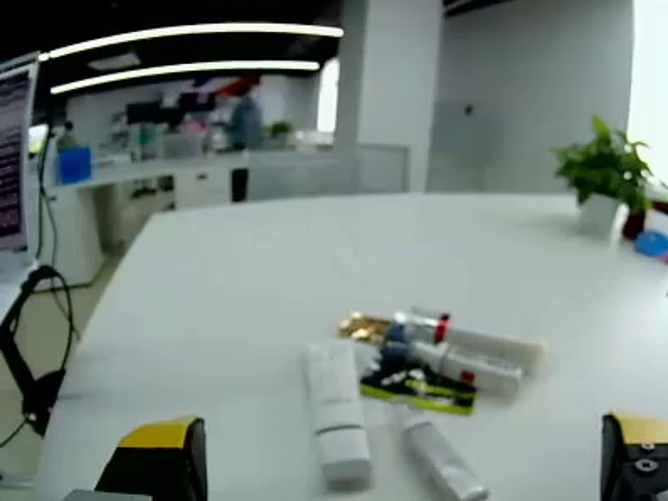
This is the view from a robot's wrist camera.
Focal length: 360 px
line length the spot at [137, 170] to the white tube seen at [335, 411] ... 106.5 in
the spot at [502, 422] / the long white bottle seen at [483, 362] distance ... 2.6 in
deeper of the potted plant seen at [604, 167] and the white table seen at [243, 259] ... The potted plant
